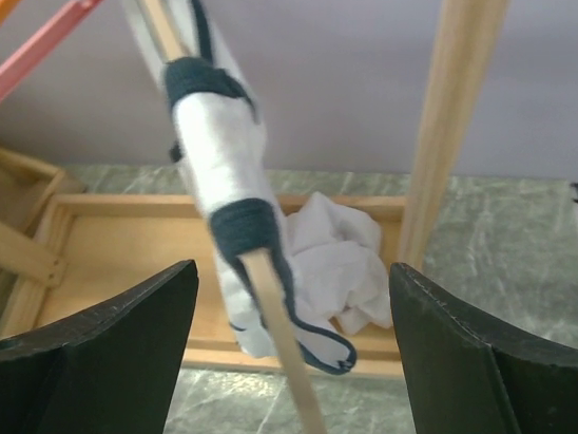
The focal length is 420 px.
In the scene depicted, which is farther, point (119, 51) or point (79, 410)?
point (119, 51)

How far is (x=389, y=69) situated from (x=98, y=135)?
485mm

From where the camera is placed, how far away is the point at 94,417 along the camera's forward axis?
8.0cm

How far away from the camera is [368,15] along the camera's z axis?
428 millimetres

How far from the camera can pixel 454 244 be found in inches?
23.06

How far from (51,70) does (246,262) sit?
0.592 meters

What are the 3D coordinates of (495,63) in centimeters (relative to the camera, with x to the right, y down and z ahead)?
(23.2, -17.2, 45.3)

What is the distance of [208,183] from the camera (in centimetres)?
13.6

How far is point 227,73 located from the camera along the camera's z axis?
6.34 inches

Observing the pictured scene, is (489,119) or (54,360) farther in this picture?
(489,119)

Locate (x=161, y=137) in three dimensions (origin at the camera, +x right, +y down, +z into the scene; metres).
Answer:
(-0.204, -0.128, 0.675)

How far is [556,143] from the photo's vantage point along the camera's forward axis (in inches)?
21.38

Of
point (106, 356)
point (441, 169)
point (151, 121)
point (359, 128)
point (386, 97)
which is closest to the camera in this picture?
point (106, 356)

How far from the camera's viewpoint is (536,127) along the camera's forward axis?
0.524 m

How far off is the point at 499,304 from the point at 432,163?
0.369 m

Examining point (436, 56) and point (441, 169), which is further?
point (441, 169)

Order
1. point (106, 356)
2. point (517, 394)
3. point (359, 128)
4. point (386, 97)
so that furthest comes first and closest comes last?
point (359, 128) → point (386, 97) → point (106, 356) → point (517, 394)

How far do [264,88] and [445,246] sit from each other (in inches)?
13.19

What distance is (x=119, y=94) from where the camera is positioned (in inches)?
23.74

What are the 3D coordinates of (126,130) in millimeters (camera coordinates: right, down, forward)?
(-261, -139, 673)

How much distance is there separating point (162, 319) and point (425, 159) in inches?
8.15

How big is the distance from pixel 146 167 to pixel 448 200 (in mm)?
511

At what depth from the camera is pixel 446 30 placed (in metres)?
0.194
